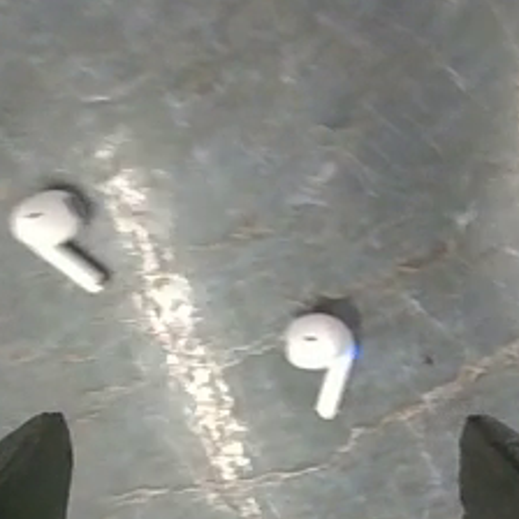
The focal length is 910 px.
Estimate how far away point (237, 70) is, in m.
0.236
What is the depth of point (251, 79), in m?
0.236
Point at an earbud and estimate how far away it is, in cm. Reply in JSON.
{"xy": [318, 341], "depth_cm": 24.3}
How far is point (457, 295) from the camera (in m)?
0.246
